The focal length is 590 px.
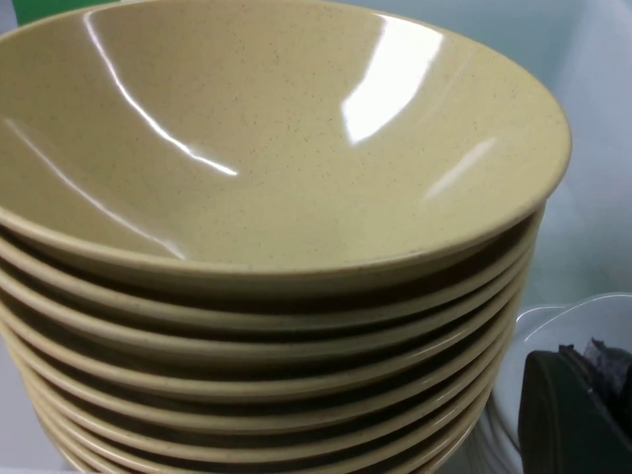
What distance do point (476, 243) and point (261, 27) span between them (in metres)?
0.204

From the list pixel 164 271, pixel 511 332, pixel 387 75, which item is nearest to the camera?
pixel 164 271

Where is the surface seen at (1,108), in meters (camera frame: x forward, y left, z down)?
(0.232, 0.117, -0.048)

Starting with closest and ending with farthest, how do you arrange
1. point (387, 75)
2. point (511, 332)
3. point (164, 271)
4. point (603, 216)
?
point (164, 271) → point (511, 332) → point (387, 75) → point (603, 216)

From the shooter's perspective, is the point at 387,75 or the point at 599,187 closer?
the point at 387,75

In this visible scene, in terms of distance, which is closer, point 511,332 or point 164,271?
point 164,271

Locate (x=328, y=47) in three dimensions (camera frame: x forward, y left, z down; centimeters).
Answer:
(31.5, -0.7, -10.0)

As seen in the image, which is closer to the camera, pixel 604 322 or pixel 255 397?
pixel 255 397

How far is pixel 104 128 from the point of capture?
27.8cm

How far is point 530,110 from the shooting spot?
0.235 metres

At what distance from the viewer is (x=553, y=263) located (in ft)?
1.533

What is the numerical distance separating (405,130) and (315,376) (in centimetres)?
16.6

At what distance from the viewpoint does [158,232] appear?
27.8 centimetres

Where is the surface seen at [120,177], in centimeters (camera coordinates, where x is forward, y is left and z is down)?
(27.8, 8.9, -2.7)

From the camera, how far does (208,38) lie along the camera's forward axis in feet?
1.014

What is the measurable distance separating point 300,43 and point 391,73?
0.051 m

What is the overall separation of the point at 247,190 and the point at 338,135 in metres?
0.056

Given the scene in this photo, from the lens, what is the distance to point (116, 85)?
286 mm

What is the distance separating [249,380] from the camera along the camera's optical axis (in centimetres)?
16.7

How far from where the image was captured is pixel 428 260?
0.151m

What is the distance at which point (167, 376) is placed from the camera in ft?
0.551

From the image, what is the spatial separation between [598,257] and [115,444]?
0.398 metres

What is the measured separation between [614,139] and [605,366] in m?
0.413
